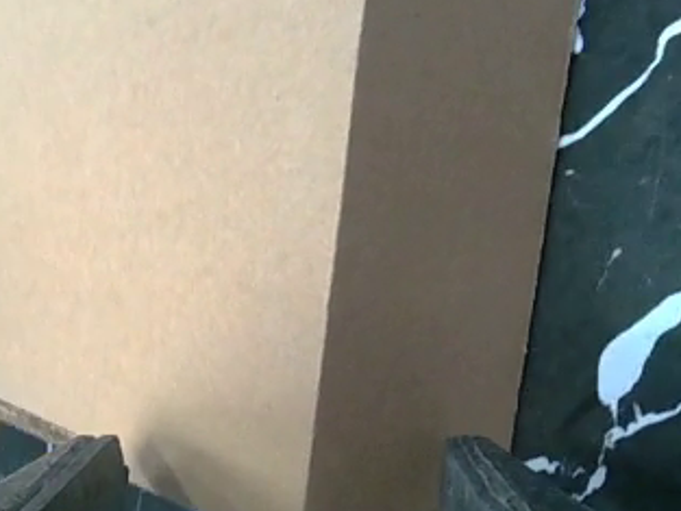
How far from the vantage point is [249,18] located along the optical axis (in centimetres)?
14.2

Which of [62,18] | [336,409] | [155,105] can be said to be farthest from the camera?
[62,18]

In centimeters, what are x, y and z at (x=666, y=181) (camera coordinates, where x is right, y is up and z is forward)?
(5.9, 1.3, 15.9)

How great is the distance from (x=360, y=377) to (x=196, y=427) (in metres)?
0.03

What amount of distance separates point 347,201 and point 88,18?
0.244 feet

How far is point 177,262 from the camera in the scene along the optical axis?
0.15m

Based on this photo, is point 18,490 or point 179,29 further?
point 179,29

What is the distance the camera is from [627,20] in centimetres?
16.6

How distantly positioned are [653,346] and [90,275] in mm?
108

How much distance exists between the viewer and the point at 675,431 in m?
0.15

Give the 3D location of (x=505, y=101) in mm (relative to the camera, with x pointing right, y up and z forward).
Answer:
(29, 27, 158)

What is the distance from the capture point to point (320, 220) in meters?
0.13

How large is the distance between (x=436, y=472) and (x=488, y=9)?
0.268 ft

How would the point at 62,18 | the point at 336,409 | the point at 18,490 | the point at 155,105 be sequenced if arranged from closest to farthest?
the point at 18,490, the point at 336,409, the point at 155,105, the point at 62,18

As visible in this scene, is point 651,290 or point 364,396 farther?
point 651,290

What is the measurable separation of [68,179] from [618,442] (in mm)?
120

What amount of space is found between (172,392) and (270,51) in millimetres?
60

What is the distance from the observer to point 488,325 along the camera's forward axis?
0.16m

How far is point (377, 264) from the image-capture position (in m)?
0.14

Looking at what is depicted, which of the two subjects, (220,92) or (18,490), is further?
(220,92)

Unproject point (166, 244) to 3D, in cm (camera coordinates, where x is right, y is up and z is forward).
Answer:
(-3.1, 0.2, 15.3)

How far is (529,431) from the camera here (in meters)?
0.17

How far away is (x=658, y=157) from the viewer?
160mm
